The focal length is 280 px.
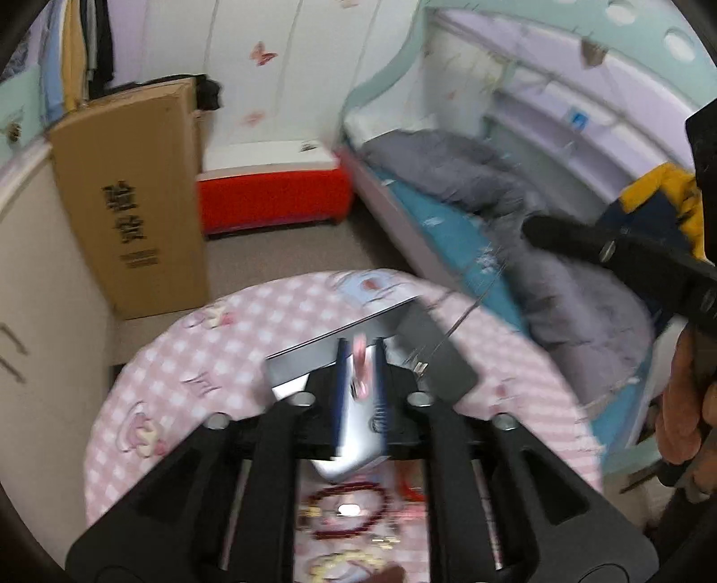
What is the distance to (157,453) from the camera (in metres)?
0.143

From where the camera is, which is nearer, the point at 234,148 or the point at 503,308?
the point at 503,308

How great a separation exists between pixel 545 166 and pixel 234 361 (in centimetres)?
195.5

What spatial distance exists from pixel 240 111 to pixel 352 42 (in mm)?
659

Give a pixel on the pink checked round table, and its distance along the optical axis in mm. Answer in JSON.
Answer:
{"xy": [188, 368], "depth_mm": 204}

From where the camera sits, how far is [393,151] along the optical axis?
3.936 ft

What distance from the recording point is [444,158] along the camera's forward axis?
3.987 ft

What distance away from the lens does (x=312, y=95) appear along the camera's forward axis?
3.900 ft

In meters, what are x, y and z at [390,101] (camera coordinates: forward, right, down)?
(1.370, 0.175, -1.018)

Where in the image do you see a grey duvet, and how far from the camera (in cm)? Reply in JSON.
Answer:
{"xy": [493, 197], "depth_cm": 99.4}

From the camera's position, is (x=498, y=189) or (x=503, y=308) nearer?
(x=503, y=308)

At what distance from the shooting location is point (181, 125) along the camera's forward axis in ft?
1.680

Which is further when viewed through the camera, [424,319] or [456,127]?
[456,127]

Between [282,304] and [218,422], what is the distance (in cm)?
21.7

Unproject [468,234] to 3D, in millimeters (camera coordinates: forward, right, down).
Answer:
(1005, 416, -166)

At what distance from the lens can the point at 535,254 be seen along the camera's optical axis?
735mm

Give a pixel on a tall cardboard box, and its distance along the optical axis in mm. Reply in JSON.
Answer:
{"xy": [135, 193], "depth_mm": 554}

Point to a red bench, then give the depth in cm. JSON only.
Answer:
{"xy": [274, 197], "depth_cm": 118.5}

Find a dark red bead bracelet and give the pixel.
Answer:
(354, 511)

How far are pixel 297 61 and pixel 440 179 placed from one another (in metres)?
0.901

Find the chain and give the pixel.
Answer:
(453, 328)

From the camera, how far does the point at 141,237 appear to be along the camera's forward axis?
25.92 inches

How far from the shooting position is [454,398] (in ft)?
0.621
